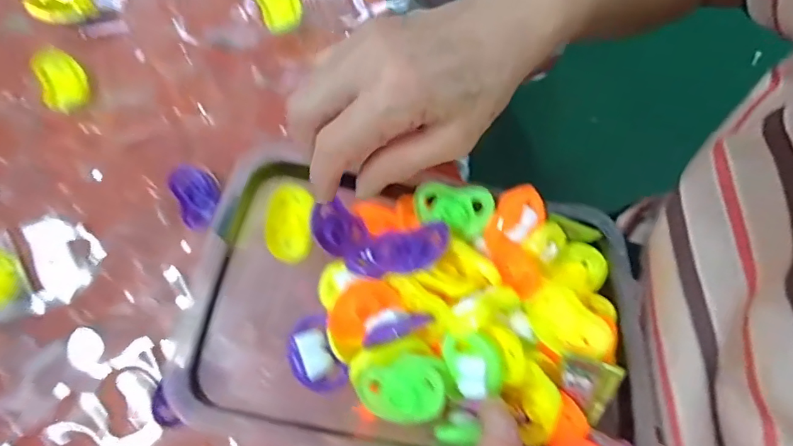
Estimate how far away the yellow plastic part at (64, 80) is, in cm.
36.3
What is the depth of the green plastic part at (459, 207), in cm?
27.2
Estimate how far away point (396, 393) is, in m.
0.232
